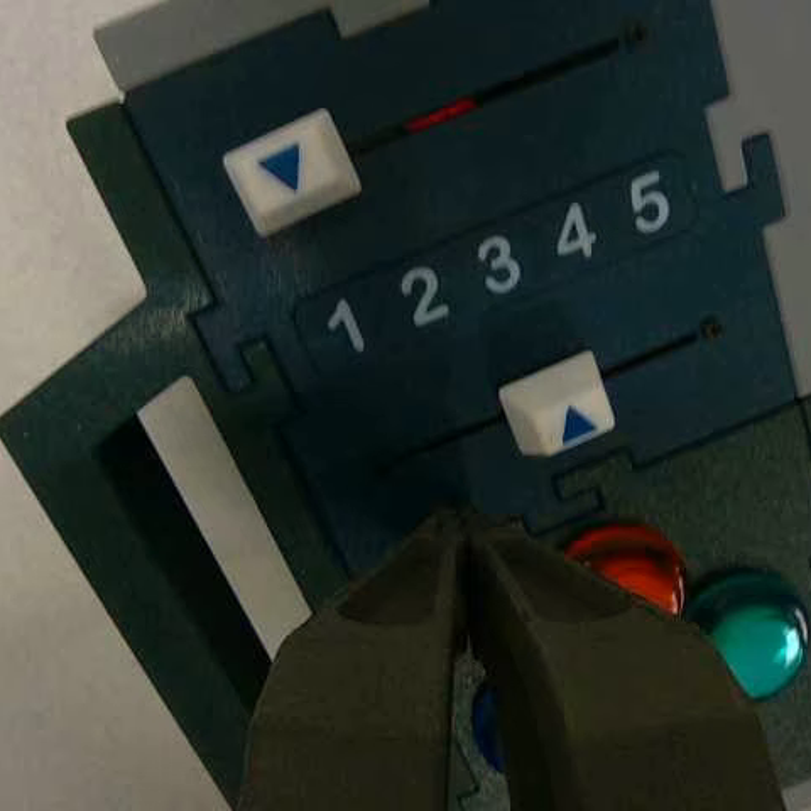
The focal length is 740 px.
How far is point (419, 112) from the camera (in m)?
0.124
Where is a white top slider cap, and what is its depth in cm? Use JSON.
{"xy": [293, 174], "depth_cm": 11.1}
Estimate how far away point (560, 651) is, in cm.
8.2
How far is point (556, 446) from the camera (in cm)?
13.5
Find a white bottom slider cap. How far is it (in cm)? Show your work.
Location: (558, 404)
Edges: (510, 428), (603, 388)
Size in the image = √((603 - 510)² + (428 - 388)²) = 101 px
Actual size ≈ 1.9 cm
Depth = focal length × actual size / size in the image = 740 × 1.9 / 101 = 13.9 cm
